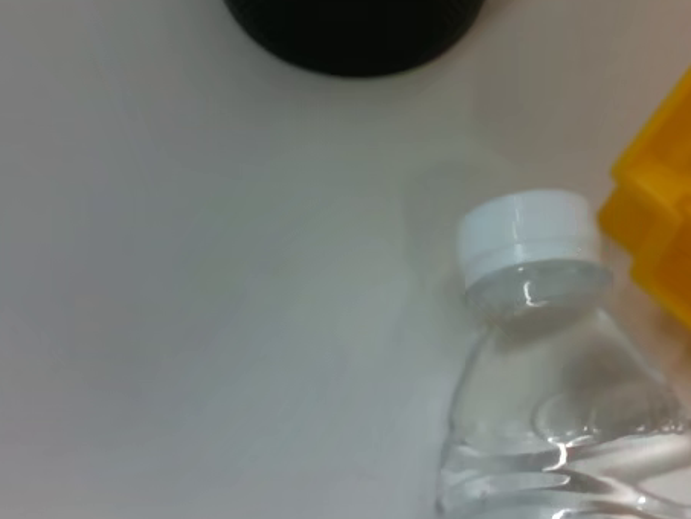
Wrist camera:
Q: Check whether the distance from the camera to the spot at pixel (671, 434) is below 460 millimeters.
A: yes
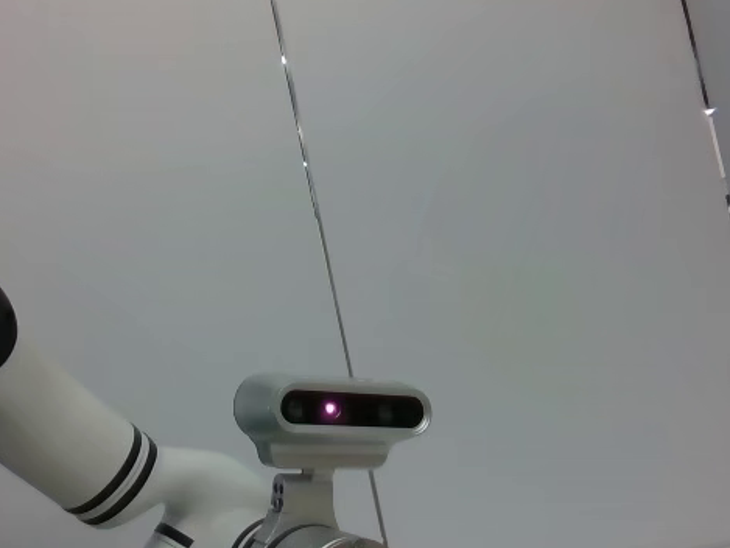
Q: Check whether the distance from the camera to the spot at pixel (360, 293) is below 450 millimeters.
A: no
